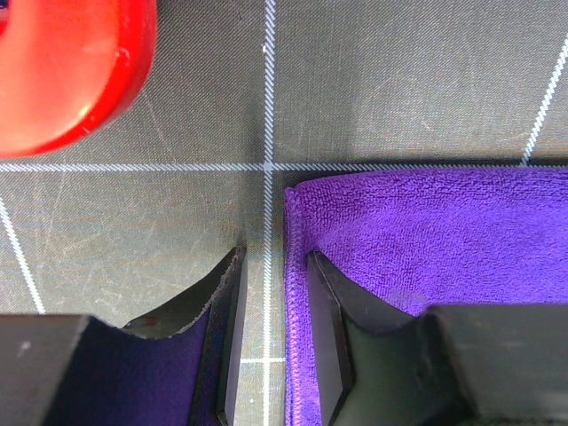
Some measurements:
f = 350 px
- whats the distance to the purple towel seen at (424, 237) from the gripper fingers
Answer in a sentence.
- The distance from the fingertips to the purple towel is 2.5 inches.
